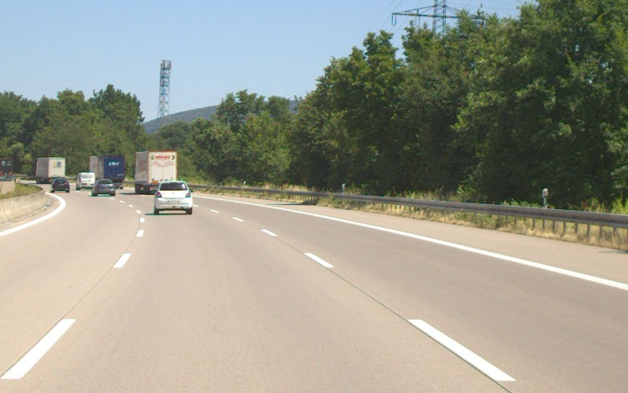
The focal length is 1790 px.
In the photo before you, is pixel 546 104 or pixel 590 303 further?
pixel 546 104

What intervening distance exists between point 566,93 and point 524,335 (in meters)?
49.8

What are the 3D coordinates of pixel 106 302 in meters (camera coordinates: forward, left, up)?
(22.11, 2.57, -1.31)

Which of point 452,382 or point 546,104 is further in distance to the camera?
point 546,104

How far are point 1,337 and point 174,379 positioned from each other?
4060 millimetres

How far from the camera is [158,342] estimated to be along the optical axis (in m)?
16.8

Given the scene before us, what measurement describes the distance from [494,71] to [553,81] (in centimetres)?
724

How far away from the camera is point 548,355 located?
1584cm

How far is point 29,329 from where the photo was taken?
1811 cm

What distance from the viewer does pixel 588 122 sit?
6706cm

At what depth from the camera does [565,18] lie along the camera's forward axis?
2708 inches

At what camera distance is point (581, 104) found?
66050 millimetres

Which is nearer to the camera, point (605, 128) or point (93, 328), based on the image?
point (93, 328)

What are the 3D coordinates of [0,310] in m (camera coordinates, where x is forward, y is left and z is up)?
(20.76, 3.65, -1.32)

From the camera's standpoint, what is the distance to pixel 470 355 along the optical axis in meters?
15.7

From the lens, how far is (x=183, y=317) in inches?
780

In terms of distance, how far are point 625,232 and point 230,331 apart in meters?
25.4

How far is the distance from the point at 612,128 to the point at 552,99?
2453 millimetres

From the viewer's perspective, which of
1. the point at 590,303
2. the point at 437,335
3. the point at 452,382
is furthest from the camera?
the point at 590,303

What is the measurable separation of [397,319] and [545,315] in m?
1.79

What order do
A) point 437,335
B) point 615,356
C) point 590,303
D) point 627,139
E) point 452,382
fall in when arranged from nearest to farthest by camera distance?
point 452,382, point 615,356, point 437,335, point 590,303, point 627,139

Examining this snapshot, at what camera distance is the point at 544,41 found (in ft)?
237

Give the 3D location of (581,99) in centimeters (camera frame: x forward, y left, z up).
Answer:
(6615, -979, 354)
